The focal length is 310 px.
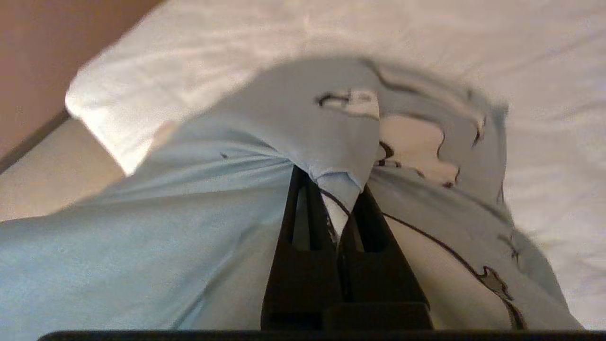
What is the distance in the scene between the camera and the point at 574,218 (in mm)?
387

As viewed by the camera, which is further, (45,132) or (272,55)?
(45,132)

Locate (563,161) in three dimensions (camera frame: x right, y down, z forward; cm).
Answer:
(36.4, -1.4, 42.2)

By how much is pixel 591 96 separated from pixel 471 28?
0.717 feet

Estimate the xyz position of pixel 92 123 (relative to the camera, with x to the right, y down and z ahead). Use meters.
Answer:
(-0.418, -0.095, 0.598)

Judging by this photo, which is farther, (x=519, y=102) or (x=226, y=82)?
(x=226, y=82)

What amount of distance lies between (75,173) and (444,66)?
1430 mm

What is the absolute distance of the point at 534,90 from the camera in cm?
47.8

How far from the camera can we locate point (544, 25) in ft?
1.740

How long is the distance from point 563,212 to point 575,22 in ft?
1.202

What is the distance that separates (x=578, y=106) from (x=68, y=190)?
5.240ft

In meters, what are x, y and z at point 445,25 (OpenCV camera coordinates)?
(0.264, -0.272, 0.562)

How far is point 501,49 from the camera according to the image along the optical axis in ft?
1.708

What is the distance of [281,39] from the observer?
1.966 feet

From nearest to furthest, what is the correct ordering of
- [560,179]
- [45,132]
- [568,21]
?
1. [560,179]
2. [568,21]
3. [45,132]

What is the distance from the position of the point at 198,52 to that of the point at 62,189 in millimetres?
1054

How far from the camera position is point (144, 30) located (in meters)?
0.674

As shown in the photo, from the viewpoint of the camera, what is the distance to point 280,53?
581 mm

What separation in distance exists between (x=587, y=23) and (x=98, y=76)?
0.929 metres

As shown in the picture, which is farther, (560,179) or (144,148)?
(144,148)

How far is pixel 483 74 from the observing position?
503mm

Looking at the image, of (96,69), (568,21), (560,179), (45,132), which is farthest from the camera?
(45,132)

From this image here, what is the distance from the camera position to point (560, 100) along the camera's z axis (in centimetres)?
46.4
